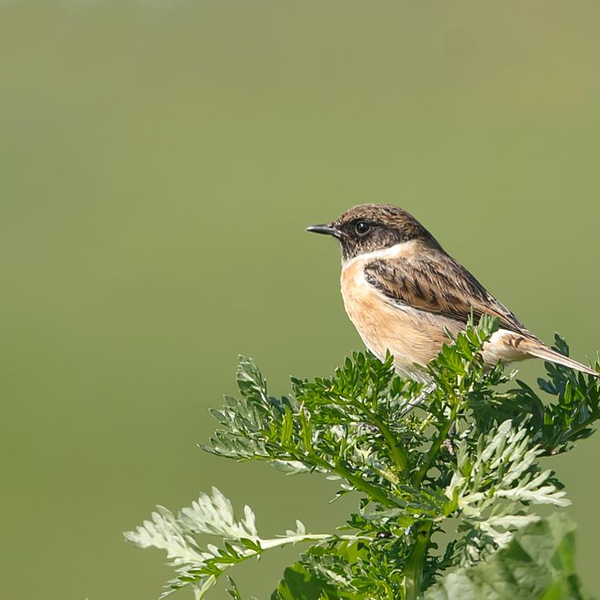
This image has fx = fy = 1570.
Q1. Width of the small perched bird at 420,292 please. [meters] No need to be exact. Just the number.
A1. 0.04

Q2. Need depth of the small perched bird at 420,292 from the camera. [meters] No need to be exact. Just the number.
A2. 0.56

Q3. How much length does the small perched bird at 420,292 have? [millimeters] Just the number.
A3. 115

